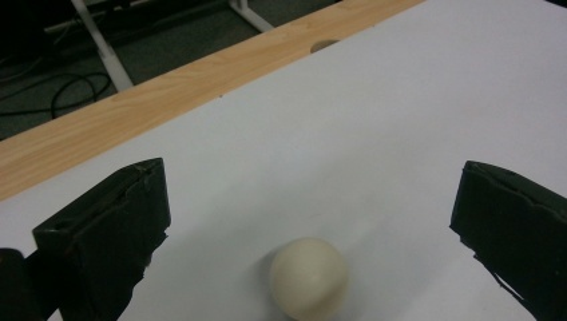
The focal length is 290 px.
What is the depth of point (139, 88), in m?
0.31
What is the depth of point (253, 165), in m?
0.21
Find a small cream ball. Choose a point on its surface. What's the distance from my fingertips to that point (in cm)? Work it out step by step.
Where the fingertips would meet: at (308, 180), depth ≈ 11.4 cm
Small cream ball: at (308, 277), depth ≈ 13.1 cm
Forward = object depth − fingertip depth = 13.1 − 11.4 = 1.7 cm
Right of the fingertips ≈ 0.2 cm
Down from the fingertips ≈ 4.5 cm
Distance = √(forward² + right² + down²) = √(1.7² + 0.2² + 4.5²) = 4.8 cm
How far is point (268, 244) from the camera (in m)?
0.18
